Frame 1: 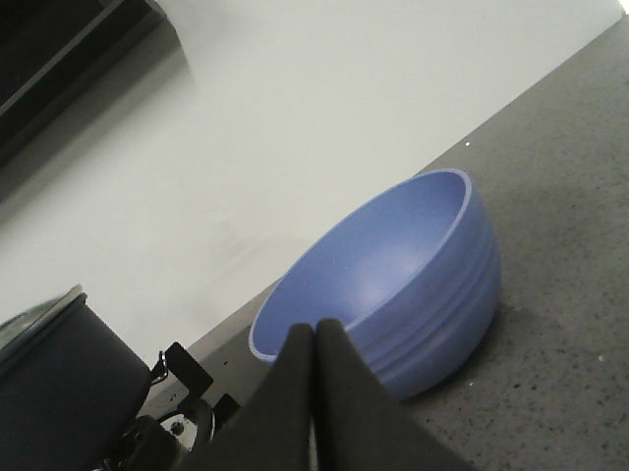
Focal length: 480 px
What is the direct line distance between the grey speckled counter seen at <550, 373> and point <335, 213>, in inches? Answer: 15.7 inches.
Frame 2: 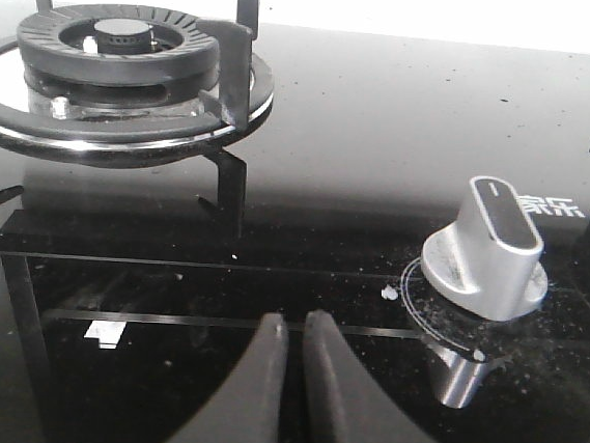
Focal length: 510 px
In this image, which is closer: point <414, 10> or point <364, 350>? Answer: Point <364, 350>.
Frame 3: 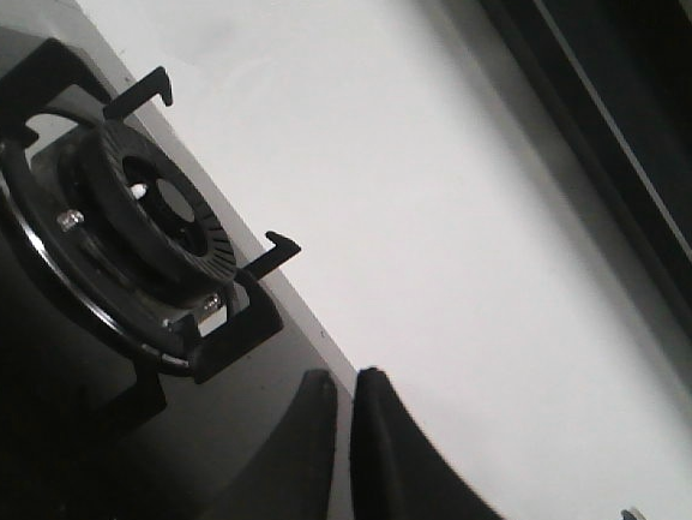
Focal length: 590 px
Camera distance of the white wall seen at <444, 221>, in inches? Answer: 23.6 inches.
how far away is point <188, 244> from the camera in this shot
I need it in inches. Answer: 13.4 inches.
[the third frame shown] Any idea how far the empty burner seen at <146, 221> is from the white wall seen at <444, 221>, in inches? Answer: 14.6 inches.
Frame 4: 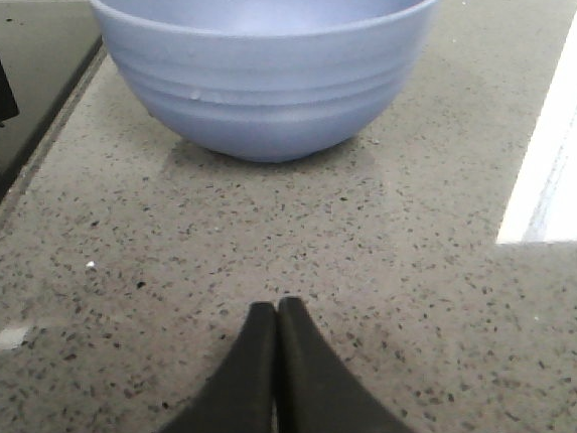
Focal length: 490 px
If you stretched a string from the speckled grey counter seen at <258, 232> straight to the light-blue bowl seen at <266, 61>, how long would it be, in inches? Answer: 2.5 inches.
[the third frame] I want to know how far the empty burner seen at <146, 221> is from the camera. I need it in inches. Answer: 11.2 inches.
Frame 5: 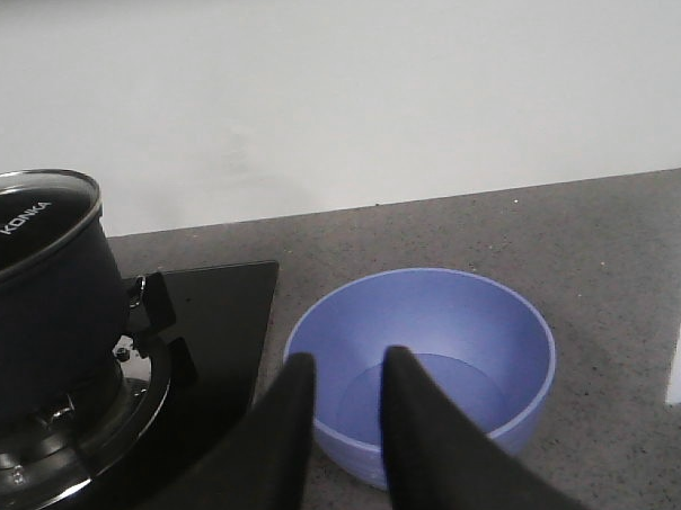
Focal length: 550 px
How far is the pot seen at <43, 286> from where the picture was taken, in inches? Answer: 11.7 inches.
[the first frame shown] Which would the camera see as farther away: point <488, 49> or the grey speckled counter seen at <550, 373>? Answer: Point <488, 49>.
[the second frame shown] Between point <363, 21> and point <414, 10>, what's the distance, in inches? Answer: 2.2 inches.
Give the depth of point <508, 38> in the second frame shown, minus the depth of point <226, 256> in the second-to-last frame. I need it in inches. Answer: 15.4 inches.
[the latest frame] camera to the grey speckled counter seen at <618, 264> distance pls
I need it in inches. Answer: 18.3 inches.
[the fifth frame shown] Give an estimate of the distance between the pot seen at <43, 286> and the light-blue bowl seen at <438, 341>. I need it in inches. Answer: 9.6 inches.
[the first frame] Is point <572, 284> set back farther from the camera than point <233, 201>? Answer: No.
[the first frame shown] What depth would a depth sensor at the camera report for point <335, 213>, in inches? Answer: 23.3 inches.
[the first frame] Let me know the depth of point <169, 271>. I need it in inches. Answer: 23.6 inches.
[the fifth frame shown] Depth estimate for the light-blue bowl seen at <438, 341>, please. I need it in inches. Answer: 15.1 inches.
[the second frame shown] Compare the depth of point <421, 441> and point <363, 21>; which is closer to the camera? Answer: Point <421, 441>.
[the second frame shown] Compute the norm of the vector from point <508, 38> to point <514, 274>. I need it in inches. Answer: 19.8 inches.
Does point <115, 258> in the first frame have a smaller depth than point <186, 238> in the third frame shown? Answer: No.
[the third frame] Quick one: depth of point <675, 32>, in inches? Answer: 19.9 inches.
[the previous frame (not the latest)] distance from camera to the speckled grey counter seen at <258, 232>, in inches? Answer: 7.6 inches.
